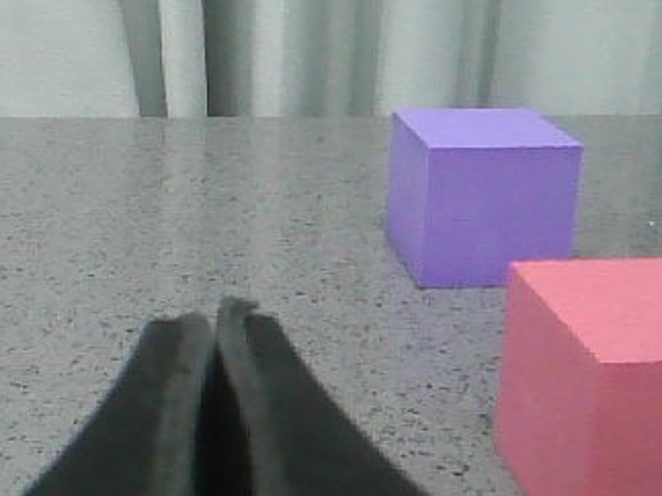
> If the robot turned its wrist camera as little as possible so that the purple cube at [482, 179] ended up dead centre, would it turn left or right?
Right.
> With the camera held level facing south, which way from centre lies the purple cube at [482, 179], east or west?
West.
